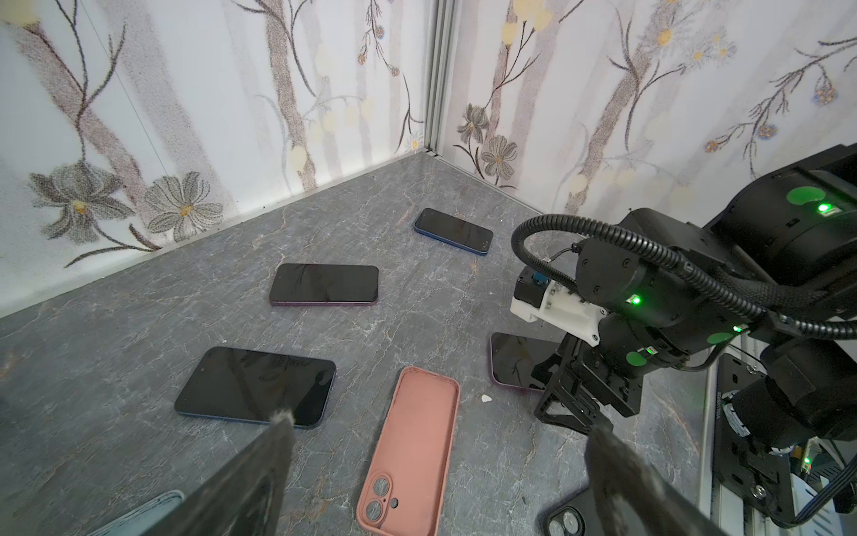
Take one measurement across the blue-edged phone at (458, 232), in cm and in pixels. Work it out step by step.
Physical size: about 14.5 cm
Endpoints: (418, 217), (490, 244)
Size in the image = sqrt((490 - 418)^2 + (244 - 217)^2) = 77 px
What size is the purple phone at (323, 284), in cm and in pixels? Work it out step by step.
Physical size: about 14.7 cm
Endpoints: (272, 284), (378, 286)
Size in the image = sqrt((378 - 272)^2 + (286 - 284)^2) = 106 px
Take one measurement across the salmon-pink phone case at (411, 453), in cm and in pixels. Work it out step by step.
Physical size: about 7.6 cm
Endpoints: (376, 447), (449, 460)
Size in the image = sqrt((449 - 376)^2 + (460 - 447)^2) = 74 px
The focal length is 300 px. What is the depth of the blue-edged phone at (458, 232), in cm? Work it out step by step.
Distance from the camera = focal length * physical size / size in the image = 300 * 14.5 / 77 = 56.5 cm
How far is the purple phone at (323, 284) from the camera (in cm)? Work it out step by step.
Distance from the camera = focal length * physical size / size in the image = 300 * 14.7 / 106 = 41.6 cm
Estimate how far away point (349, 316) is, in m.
0.412
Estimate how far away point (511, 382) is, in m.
0.375
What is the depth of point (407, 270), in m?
0.491
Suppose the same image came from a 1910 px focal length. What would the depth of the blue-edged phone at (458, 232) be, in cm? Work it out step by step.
Distance from the camera = focal length * physical size / size in the image = 1910 * 14.5 / 77 = 359.7 cm
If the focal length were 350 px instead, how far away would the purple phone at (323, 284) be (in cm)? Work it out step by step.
Distance from the camera = focal length * physical size / size in the image = 350 * 14.7 / 106 = 48.5 cm
